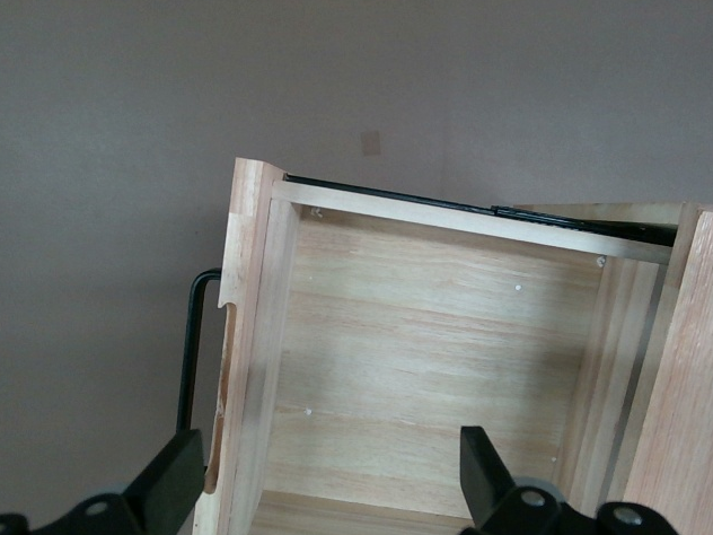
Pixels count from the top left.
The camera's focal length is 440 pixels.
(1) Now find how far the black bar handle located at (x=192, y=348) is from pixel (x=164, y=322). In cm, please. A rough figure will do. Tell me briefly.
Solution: About 30cm apart.
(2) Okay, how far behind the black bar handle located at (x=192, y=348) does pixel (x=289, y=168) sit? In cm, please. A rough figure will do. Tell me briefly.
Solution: Roughly 24cm farther from the camera.
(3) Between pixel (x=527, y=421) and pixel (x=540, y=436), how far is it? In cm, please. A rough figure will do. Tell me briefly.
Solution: 2cm or so.
